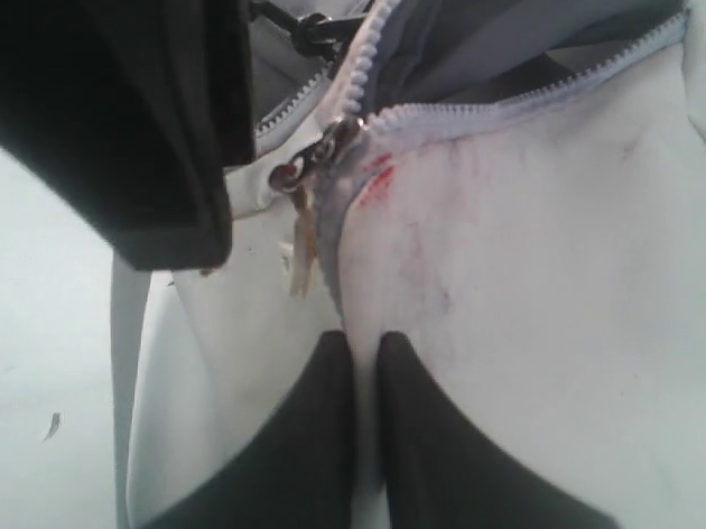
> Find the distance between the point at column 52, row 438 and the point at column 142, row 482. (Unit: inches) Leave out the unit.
2.0
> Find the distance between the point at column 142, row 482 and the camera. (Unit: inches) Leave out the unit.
10.3
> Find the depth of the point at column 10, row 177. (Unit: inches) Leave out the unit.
12.7
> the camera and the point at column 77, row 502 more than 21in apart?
no
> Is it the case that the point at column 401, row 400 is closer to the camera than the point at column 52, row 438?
yes
